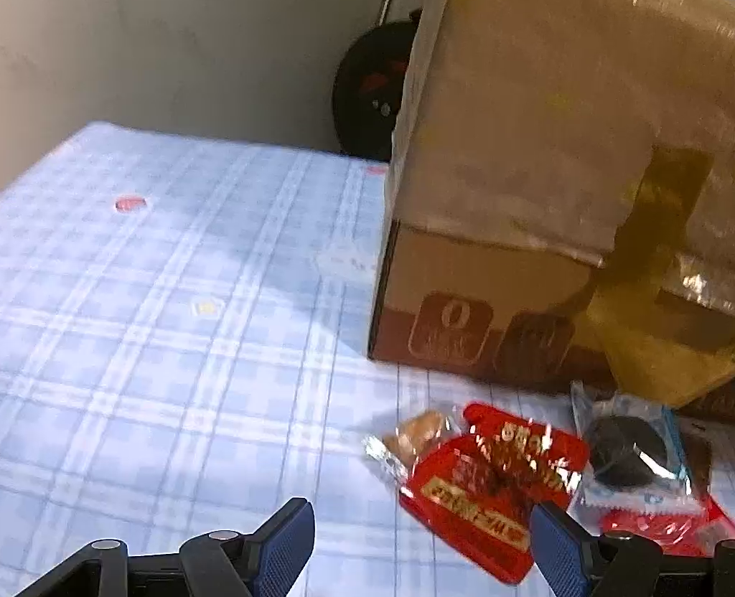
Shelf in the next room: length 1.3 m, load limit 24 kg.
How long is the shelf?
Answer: The shelf is 1.3 m long.
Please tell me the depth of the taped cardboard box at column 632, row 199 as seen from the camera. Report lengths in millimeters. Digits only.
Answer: 197
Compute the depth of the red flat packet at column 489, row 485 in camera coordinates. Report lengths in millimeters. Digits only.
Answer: 205
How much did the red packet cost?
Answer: Can't tell from the photo.
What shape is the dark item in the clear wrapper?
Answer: The dark item in the clear wrapper is round.
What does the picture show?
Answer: A gripper reaches over a blue checked tablecloth with a taped cardboard box and several small wrapped packets on it.
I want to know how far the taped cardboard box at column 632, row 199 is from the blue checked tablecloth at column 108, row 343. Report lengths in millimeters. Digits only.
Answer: 266
